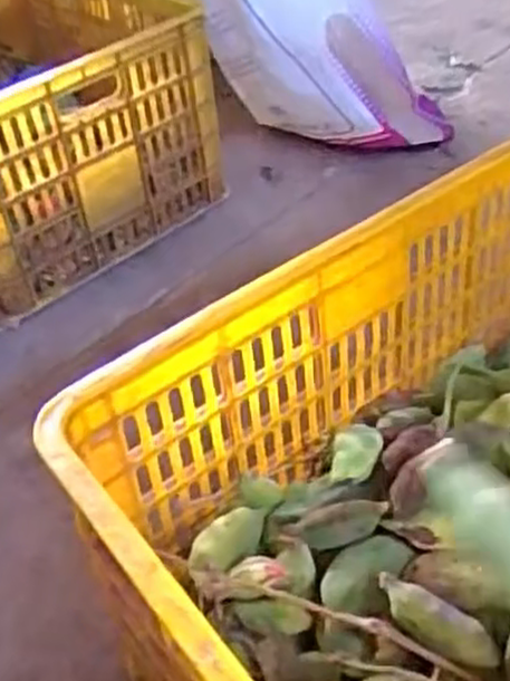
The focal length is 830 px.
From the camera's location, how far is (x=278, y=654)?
578 mm

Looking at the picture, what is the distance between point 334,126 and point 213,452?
75.2 cm

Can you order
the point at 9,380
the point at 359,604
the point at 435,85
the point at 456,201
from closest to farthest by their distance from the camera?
the point at 359,604 → the point at 456,201 → the point at 9,380 → the point at 435,85

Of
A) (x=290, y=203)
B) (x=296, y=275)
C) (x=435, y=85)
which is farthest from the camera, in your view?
(x=435, y=85)

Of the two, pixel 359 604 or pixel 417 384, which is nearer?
pixel 359 604

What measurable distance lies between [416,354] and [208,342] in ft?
0.915

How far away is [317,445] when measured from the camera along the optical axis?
29.19 inches

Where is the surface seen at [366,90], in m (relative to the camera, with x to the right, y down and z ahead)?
(0.170, -0.380, 1.231)

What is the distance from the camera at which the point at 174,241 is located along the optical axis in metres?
1.216

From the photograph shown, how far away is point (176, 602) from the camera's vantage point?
45.0 centimetres

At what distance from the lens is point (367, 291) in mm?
704

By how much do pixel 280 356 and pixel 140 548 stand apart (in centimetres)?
24.8

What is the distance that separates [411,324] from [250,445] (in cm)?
20.3

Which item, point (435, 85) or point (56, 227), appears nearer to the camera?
point (56, 227)

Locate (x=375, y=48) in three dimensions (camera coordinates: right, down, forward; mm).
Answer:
(184, -446, 1227)

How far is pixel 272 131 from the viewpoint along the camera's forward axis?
1.386 meters

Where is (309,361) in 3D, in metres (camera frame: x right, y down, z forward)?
(0.047, 0.017, 0.708)

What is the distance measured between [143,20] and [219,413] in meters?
0.800

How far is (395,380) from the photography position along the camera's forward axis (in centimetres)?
79.9

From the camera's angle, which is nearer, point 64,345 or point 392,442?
point 392,442

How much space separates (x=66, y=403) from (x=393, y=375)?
1.141 feet

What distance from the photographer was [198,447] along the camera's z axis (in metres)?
0.671

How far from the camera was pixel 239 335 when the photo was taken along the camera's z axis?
63.3cm
